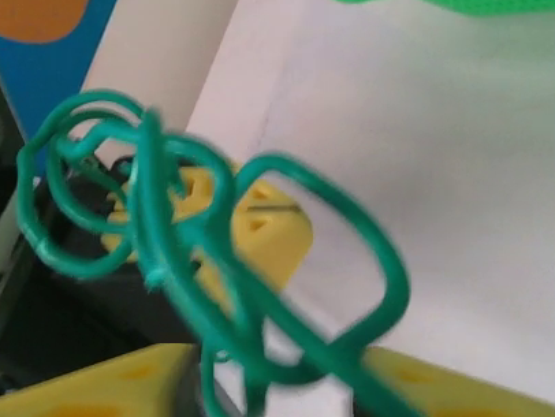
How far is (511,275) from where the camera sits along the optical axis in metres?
0.257

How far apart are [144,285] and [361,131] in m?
0.261

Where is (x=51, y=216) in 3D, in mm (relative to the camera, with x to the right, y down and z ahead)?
(-76, 3, 178)

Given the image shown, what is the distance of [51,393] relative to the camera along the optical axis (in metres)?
0.073

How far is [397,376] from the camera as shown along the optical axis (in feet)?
0.258

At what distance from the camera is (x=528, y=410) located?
0.071m

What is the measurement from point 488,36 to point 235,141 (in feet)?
0.952

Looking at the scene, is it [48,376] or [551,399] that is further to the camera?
[551,399]

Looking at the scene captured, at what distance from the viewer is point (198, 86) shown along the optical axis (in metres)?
0.723

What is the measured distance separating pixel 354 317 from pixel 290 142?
17.9 centimetres

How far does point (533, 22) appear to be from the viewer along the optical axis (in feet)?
0.945

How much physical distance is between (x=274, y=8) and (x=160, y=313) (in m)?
0.477

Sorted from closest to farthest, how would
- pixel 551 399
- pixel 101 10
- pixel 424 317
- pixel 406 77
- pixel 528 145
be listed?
pixel 551 399 → pixel 528 145 → pixel 424 317 → pixel 406 77 → pixel 101 10

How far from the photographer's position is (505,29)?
0.303 meters

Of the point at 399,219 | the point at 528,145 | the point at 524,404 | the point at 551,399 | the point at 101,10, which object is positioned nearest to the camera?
the point at 524,404

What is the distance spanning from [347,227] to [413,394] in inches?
11.46

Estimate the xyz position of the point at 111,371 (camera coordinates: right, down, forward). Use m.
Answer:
(-0.025, 0.024, 0.080)

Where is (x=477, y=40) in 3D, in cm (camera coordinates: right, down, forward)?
(12.0, -10.1, 31.8)

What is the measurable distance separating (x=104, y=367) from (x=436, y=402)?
4.8 cm

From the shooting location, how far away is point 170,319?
168 millimetres

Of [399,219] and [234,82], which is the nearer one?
[399,219]

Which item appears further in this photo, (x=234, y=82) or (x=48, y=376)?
(x=234, y=82)

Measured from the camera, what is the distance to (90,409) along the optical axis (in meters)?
0.072
